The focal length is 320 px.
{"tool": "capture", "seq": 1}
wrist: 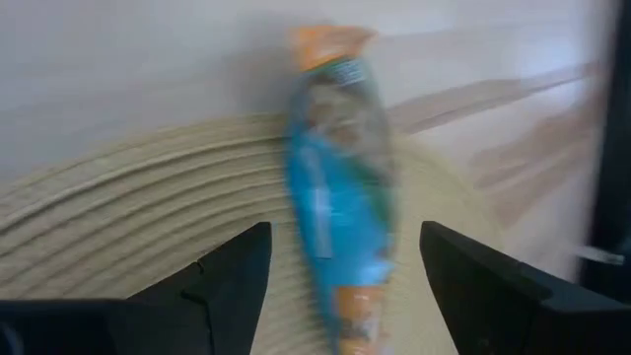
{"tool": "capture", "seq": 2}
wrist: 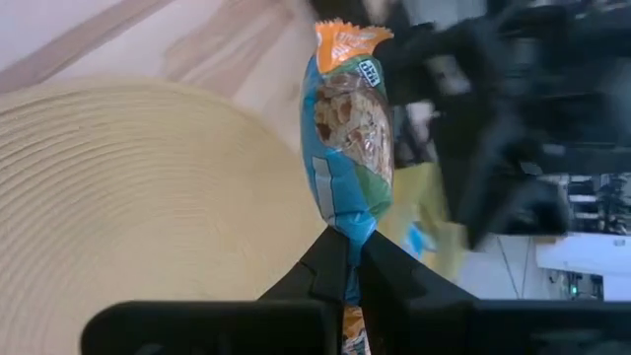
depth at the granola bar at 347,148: 9 cm
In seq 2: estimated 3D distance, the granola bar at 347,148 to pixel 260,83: 26 cm
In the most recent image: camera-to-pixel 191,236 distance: 26 cm
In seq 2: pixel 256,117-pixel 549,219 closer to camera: pixel 549,219
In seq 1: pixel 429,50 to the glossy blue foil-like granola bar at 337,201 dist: 11 cm
